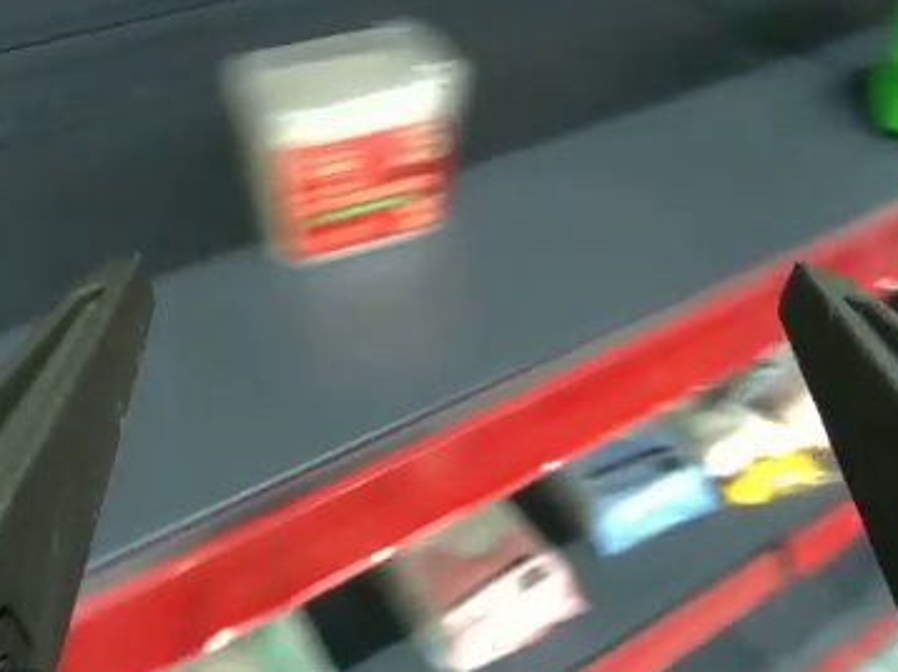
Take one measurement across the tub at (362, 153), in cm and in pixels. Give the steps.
Real span: about 10.0 cm
Edges: (337, 35), (383, 246)
Apparent span = sqrt((383 - 337)^2 + (246 - 35)^2) = 216 px
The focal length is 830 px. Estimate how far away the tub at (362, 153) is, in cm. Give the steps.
Distance from the camera = focal length * real span / apparent span = 830 * 10.0 / 216 = 38.4 cm
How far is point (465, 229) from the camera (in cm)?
41.4
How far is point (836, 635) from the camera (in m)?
1.079
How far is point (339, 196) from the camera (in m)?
0.373
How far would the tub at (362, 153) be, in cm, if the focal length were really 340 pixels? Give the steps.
Distance from the camera = focal length * real span / apparent span = 340 * 10.0 / 216 = 15.7 cm
